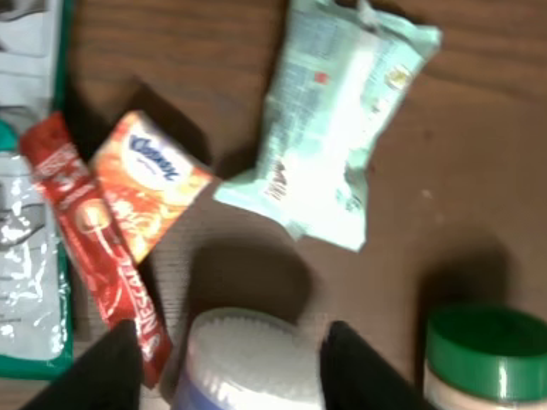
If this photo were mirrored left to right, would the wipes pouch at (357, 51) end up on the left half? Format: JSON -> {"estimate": "yes"}
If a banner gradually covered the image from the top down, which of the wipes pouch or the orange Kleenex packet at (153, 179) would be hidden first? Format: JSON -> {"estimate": "the wipes pouch"}
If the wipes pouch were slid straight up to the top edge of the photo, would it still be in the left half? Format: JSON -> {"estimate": "no"}
